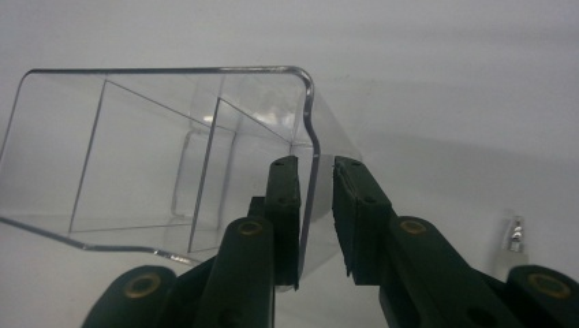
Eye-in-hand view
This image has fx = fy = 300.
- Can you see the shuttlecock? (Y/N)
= N
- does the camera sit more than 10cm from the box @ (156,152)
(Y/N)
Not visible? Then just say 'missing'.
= Y
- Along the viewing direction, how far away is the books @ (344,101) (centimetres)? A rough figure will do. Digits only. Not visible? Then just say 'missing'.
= missing
